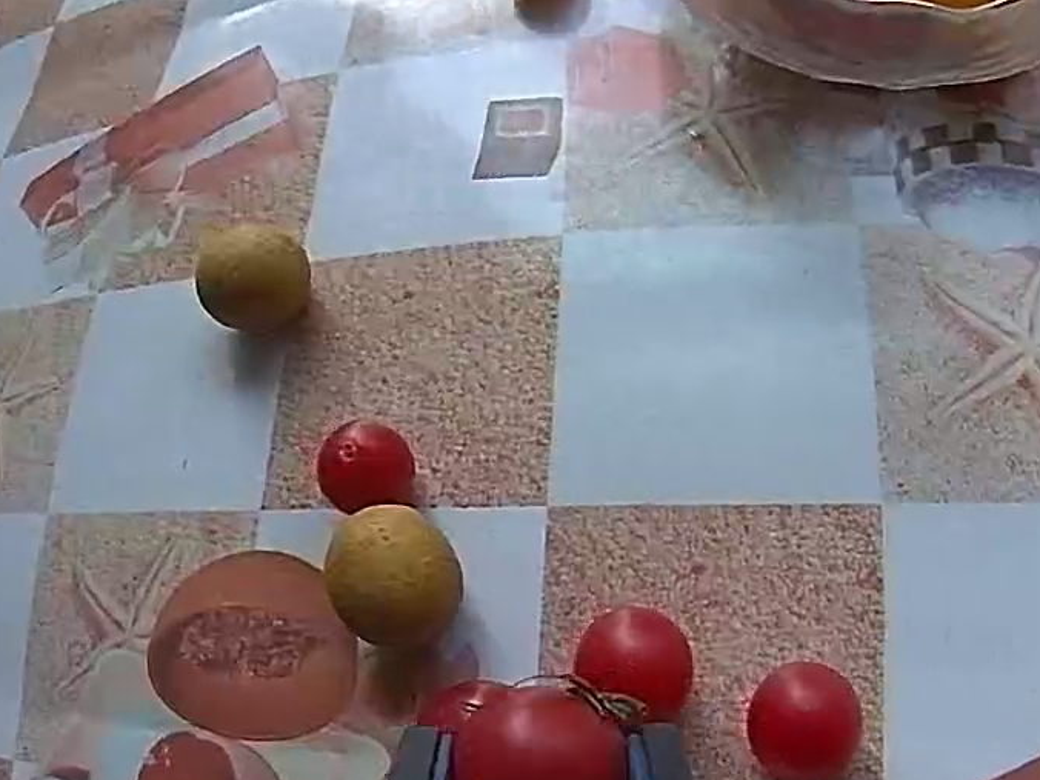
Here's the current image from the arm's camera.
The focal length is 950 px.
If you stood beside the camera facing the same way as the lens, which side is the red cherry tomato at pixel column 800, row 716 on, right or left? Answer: right
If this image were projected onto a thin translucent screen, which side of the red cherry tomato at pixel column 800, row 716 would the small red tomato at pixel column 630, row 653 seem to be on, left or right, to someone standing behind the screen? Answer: right
